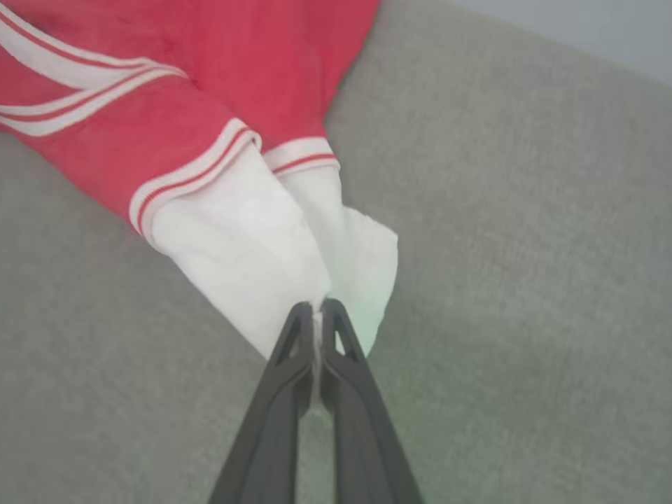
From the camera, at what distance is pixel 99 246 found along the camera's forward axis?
0.598ft

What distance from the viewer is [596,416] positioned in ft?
0.547

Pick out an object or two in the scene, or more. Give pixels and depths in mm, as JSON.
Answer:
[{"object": "garment", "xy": [142, 84], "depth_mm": 166}]

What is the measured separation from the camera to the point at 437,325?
0.574 ft

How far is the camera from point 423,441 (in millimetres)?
160

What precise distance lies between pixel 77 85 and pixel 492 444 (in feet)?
0.878

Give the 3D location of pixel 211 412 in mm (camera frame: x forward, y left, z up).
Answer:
(162, 59, -77)

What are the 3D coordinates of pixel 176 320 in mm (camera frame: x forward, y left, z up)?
(172, 81, -35)

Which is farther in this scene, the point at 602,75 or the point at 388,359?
the point at 602,75

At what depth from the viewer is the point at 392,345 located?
0.560ft

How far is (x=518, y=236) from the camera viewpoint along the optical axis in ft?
0.632

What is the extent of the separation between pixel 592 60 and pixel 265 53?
231 mm

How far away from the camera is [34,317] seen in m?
0.174

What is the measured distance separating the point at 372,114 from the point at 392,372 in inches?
5.89

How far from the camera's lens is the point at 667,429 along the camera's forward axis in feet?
0.550

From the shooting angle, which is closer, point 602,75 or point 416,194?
point 416,194

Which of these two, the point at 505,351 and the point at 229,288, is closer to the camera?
the point at 229,288

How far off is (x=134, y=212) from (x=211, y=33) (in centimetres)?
10.9
